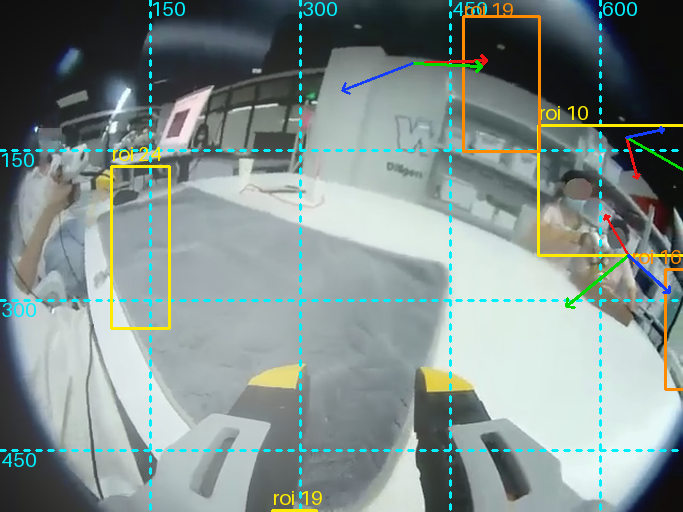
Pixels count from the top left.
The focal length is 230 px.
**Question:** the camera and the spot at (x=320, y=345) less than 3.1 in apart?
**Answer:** no

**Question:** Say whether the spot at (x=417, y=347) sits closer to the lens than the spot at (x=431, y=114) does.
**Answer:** yes

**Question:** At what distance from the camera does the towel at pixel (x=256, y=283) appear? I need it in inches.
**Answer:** 8.8 in

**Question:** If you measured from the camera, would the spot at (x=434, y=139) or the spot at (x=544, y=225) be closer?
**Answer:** the spot at (x=544, y=225)

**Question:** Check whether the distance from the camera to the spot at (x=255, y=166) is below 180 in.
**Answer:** yes

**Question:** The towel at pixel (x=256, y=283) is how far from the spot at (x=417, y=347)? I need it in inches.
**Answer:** 6.9 in

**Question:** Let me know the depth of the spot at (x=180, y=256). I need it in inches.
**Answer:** 9.0 in

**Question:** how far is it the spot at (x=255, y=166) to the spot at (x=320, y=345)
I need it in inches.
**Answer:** 109.5 in

